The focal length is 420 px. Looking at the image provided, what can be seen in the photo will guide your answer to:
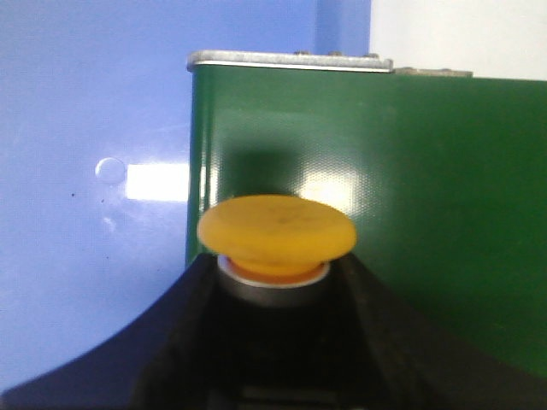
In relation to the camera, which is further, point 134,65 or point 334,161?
point 134,65

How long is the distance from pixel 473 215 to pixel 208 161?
0.108 metres

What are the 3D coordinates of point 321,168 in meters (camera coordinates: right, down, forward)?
(0.019, -0.007, 0.168)

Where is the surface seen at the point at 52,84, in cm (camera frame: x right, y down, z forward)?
(-12.2, -5.6, 23.3)

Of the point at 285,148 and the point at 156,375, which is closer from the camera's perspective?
the point at 156,375

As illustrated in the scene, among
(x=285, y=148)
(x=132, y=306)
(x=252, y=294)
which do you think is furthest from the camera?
(x=132, y=306)

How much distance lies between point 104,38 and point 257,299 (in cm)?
19.1

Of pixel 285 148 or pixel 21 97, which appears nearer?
pixel 285 148

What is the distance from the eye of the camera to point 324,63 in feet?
0.547

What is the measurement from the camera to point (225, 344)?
11.2 centimetres

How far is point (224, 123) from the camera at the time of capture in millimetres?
166

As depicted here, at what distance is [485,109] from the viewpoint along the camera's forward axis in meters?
0.168

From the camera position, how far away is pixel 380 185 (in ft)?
0.551

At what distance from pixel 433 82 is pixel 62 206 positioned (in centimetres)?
19.9

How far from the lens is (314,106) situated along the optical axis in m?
0.167

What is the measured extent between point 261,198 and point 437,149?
77 mm

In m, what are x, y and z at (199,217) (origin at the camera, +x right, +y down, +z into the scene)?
(-0.030, 0.013, 0.170)

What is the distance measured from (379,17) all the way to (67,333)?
0.245m

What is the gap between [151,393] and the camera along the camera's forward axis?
0.206ft

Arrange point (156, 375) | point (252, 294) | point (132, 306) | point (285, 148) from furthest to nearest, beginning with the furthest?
point (132, 306), point (285, 148), point (252, 294), point (156, 375)

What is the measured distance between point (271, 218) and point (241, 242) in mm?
15

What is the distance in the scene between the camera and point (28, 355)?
0.232 m

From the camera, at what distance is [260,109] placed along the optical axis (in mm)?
167
